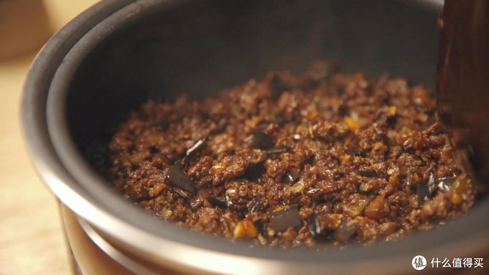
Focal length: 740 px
Work out whether pixel (361, 229) or pixel (156, 11) is the more distant one. Format: JSON
Answer:
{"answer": "pixel (156, 11)"}
how far apart pixel (156, 11) and the eggplant piece at pixel (285, 219)
Use cm. Format: JSON
Answer:
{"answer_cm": 13.3}
Using depth, how far is pixel (403, 165) from pixel (361, 229)? Use cm. Format: JSON
Answer:
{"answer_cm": 5.8}
